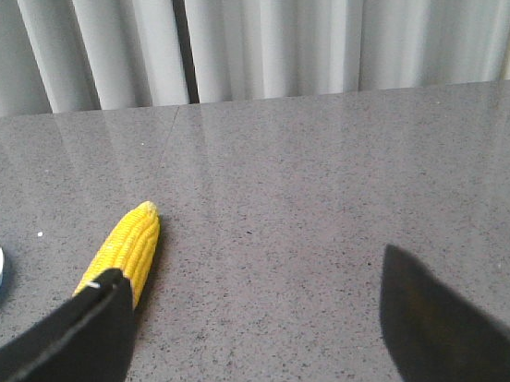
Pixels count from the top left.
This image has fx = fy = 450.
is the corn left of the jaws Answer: yes
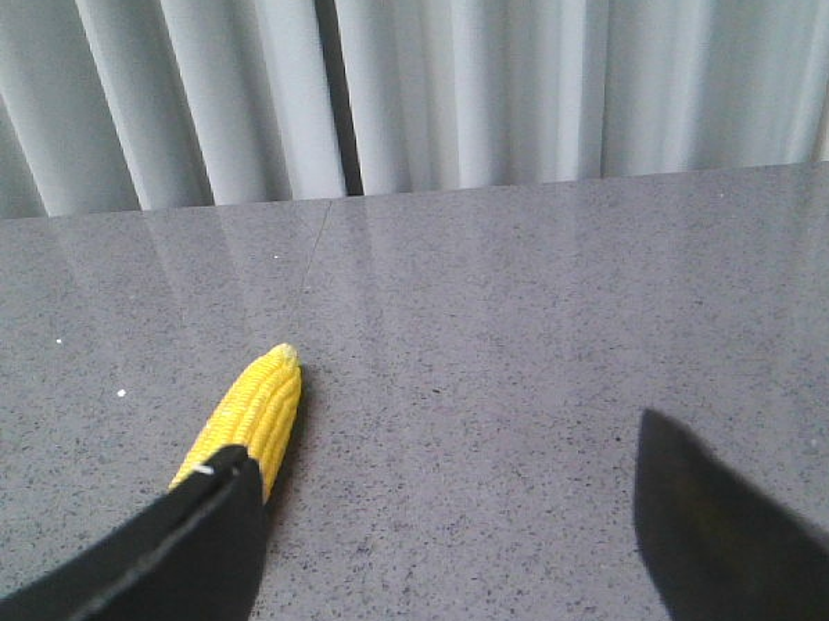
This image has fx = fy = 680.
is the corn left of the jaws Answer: yes
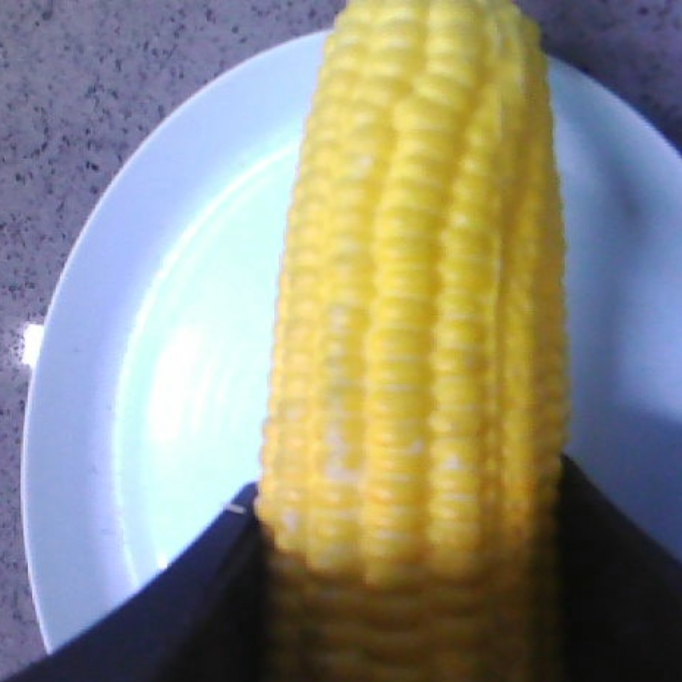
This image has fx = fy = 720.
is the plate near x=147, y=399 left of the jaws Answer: yes
